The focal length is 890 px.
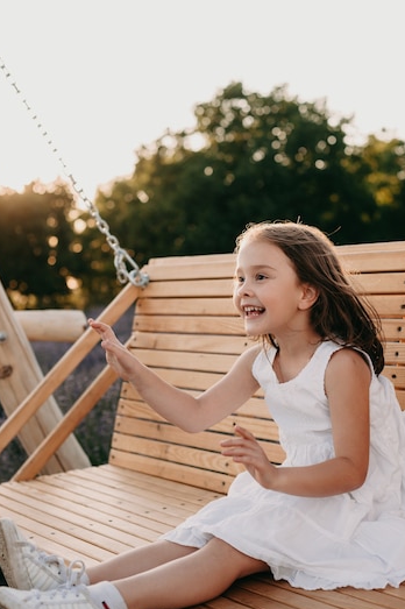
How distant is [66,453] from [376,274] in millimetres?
1977

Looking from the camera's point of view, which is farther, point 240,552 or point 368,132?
point 368,132

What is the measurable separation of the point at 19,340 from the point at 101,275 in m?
20.2

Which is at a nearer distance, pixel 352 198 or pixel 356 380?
pixel 356 380

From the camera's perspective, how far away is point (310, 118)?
26.0m

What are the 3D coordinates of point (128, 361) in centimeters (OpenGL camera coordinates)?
(-21, -17, -259)

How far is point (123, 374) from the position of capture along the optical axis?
262cm

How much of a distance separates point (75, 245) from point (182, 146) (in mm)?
8415

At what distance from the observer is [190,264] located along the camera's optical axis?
377 cm

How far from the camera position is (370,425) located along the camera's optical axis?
2.41m

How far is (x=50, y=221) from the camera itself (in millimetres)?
19014

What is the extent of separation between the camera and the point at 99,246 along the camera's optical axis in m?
24.9

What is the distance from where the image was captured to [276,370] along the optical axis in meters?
2.54

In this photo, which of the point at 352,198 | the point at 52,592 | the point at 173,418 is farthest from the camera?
the point at 352,198

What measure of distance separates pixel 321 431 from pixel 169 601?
0.61m

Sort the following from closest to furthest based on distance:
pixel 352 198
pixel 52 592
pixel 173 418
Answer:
1. pixel 52 592
2. pixel 173 418
3. pixel 352 198

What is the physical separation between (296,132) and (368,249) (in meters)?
23.0

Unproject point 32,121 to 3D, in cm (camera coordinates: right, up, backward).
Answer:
(-66, 70, -343)

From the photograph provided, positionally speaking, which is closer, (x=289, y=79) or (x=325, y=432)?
(x=325, y=432)

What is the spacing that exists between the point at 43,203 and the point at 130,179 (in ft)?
33.2

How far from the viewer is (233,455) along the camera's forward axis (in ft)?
6.66

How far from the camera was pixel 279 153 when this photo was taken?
25.7 metres

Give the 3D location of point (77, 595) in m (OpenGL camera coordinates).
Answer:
(-0.29, -0.67, -2.05)
